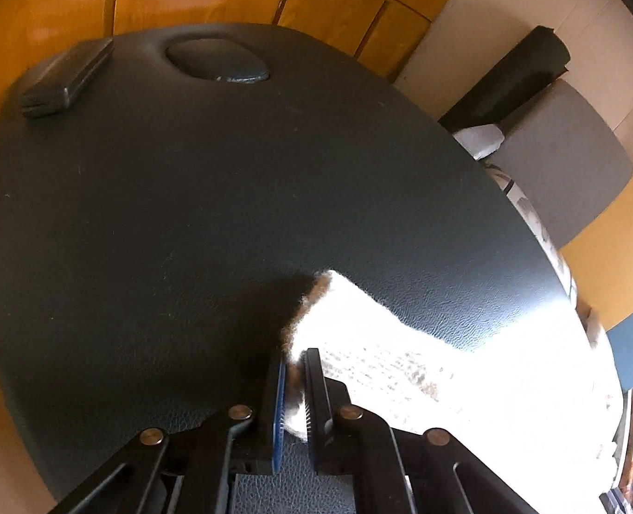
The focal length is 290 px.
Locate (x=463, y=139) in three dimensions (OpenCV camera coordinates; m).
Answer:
(0.286, -0.230, 0.465)

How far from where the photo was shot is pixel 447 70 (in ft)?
2.778

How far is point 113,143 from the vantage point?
150 mm

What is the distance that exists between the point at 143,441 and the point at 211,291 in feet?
0.271

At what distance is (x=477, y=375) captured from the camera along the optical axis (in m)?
0.167

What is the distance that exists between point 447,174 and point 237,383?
0.301 metres

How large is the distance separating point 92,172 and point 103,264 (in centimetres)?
7.2

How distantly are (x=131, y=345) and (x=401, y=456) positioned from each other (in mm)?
115

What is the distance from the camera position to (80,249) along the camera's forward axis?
110 millimetres

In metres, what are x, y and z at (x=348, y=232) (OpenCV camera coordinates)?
(0.021, -0.016, 0.184)

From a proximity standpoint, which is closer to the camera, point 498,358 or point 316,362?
point 316,362

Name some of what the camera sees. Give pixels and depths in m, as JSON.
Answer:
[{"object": "sleeve cuff", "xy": [314, 309], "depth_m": 0.142}, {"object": "dark leather-textured bench", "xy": [161, 235], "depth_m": 0.134}]

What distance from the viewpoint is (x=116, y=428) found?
0.080 meters

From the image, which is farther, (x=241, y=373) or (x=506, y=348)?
(x=506, y=348)

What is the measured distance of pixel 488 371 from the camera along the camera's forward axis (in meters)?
0.175

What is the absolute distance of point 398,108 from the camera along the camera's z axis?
0.348 metres

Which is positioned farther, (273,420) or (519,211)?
(519,211)

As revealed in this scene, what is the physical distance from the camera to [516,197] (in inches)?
23.70
